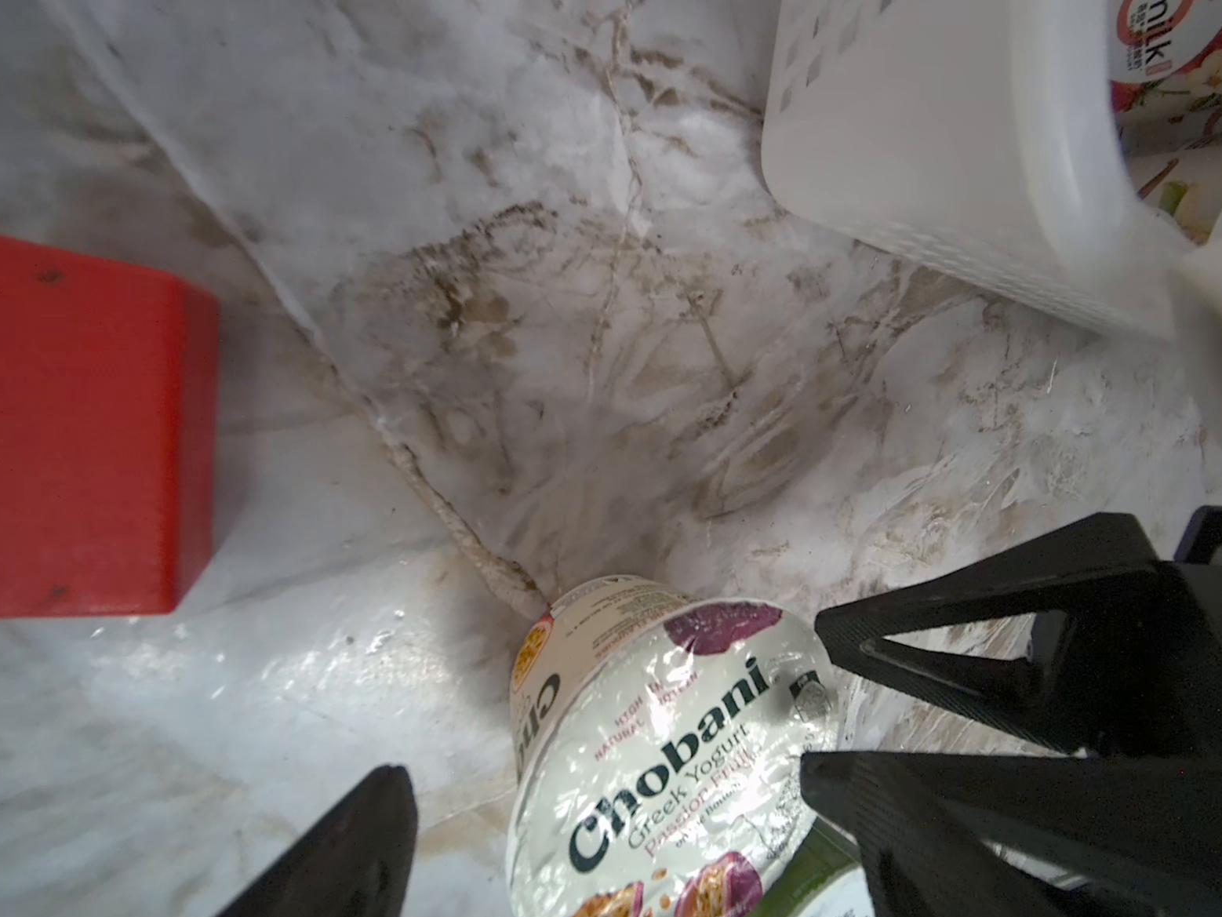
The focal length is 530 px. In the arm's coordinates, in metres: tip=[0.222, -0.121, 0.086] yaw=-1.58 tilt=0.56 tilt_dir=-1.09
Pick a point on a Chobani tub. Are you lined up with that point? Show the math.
Chobani tub: pixel (671, 697)
Spot straight below the gripper: (594, 729)
Gap right in the image ≈ 0.020 m
Gap up in the image ≈ 0.000 m
Image right, in the arm's axes = (cos(yaw), sin(yaw)) = (cos(-1.58), sin(-1.58)) = (-0.009, -1.000)
Image up, in the arm's axes = (-sin(yaw), cos(yaw)) = (1.000, -0.009)
Move = gap right × image right + gap up × image up = 0.020 × (-0.009, -1.000) + 0.000 × (1.000, -0.009) = (0.000, -0.020) m
Target = tip + move = (0.222, -0.121) + (0.000, -0.020) = (0.222, -0.141) m
Length of the move = √(0.000² + (-0.020)²) = 0.02000 m
Lined up (within 0.02 m)? 0.02000 ≥ 0.02, so no
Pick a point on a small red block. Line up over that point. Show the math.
Small red block: pixel (75, 338)
Spot straight below the gripper: (594, 729)
Gap right in the image ≈ -0.075 m
Gap up in the image ≈ 0.074 m
Image right, in the arm's axes = (cos(yaw), sin(yaw)) = (cos(-1.58), sin(-1.58)) = (-0.009, -1.000)
Image up, in the arm's axes = (-sin(yaw), cos(yaw)) = (1.000, -0.009)
Move = gap right × image right + gap up × image up = -0.075 × (-0.009, -1.000) + 0.074 × (1.000, -0.009) = (0.075, 0.074) m
Target = tip + move = (0.222, -0.121) + (0.075, 0.074) = (0.297, -0.047) m
Length of the move = √(0.075² + 0.074²) = 0.105 m
Already lined up (within 0.02 m)? 0.105 ≥ 0.02, so no
